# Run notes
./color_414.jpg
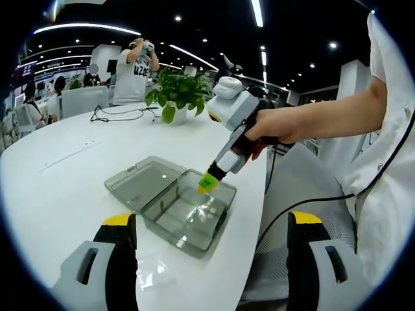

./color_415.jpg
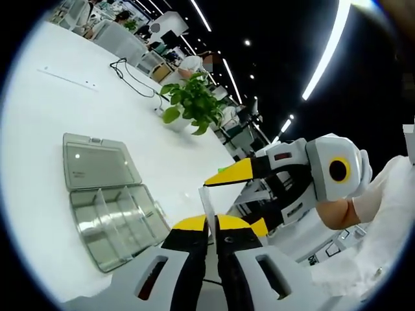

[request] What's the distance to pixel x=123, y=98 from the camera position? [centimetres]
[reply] 43.9 centimetres.
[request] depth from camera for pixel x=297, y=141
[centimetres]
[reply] 14.1 centimetres.
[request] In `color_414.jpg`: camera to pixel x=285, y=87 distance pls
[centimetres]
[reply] 487.8 centimetres.
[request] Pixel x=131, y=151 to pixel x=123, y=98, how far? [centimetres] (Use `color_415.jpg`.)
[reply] 27.9 centimetres.
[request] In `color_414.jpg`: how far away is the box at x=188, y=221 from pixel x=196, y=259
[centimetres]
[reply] 7.8 centimetres.
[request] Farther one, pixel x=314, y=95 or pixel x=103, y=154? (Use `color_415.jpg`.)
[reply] Pixel x=314, y=95.
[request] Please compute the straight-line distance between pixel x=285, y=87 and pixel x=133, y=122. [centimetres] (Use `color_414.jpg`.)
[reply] 634.6 centimetres.
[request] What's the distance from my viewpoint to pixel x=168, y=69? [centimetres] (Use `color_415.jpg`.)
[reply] 366.2 centimetres.
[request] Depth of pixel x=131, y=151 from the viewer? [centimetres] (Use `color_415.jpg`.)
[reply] 33.0 centimetres.
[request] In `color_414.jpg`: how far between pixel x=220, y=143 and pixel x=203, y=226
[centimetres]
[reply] 43.2 centimetres.
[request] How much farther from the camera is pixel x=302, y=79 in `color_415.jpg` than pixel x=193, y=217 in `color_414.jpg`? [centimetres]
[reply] 207.8 centimetres.
